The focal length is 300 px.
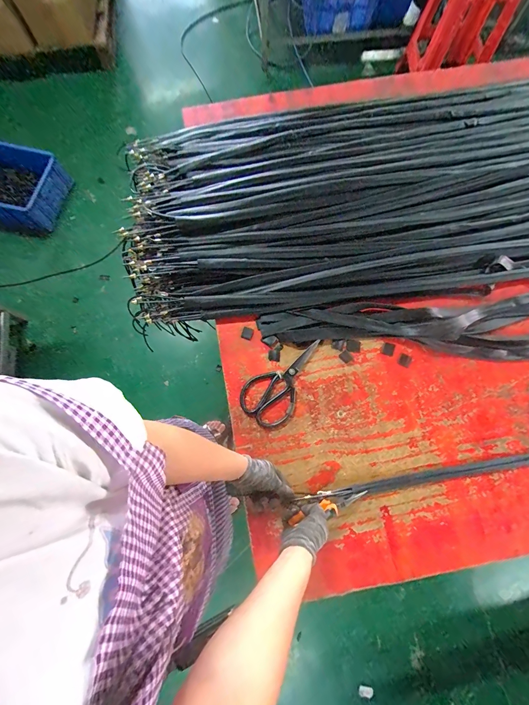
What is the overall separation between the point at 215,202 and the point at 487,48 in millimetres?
2267

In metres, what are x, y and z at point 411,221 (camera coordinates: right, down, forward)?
(0.352, -0.314, 0.706)

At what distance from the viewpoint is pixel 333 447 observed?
60.7cm

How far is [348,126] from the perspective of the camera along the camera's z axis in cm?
83.8

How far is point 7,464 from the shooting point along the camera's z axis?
174 millimetres

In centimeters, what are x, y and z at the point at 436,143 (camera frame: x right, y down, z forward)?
(45.7, -55.6, 78.5)

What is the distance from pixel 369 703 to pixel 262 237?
170.3 centimetres

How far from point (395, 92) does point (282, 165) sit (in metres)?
0.508

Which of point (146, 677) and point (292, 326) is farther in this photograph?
point (292, 326)

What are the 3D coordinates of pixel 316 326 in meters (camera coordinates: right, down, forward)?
(0.116, -0.058, 0.659)

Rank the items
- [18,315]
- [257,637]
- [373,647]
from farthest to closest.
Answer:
[18,315], [373,647], [257,637]

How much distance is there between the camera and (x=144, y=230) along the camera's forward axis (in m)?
0.694

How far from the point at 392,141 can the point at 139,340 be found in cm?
128.5

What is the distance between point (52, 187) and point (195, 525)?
6.559 ft

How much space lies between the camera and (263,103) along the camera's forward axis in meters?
0.904

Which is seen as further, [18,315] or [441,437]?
[18,315]

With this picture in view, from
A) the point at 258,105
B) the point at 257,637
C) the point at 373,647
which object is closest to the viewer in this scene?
the point at 257,637

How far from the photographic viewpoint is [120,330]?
1488 millimetres

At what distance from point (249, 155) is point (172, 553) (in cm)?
85.8

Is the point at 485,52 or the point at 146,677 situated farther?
the point at 485,52

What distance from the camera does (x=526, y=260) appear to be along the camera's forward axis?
688 mm

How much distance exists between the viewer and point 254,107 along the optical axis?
0.897 metres

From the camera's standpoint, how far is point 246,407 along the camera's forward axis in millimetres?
626
